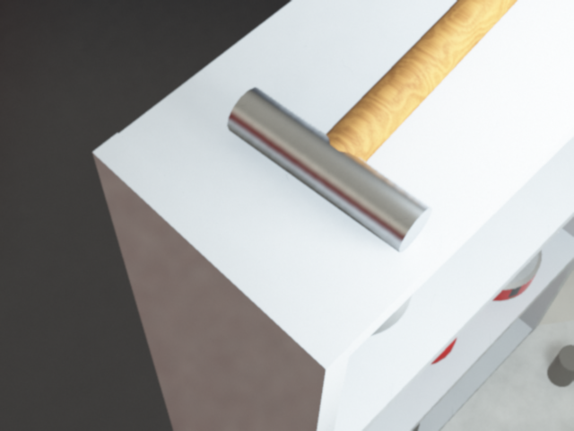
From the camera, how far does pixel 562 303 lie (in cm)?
120.9

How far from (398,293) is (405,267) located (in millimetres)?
15

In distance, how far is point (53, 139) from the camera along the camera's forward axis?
2.162 metres

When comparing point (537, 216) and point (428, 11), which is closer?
point (428, 11)

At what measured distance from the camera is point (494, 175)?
19.72 inches

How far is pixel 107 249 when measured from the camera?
2.032 meters

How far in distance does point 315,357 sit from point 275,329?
0.027 m

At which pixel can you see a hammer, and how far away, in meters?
(368, 127), 0.484 meters

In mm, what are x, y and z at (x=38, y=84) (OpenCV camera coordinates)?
(-574, -301, 2235)

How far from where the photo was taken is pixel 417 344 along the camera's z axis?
0.690 meters

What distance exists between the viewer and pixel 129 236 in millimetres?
561

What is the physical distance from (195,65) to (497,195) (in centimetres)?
183.6

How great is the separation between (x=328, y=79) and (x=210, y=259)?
126mm

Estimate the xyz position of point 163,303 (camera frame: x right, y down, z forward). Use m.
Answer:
(-0.077, 0.055, 0.608)

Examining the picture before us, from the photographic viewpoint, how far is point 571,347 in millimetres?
1121

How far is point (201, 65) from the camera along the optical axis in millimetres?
2269

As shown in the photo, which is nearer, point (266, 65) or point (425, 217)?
point (425, 217)

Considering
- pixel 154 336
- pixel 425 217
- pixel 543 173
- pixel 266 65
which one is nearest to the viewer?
pixel 425 217
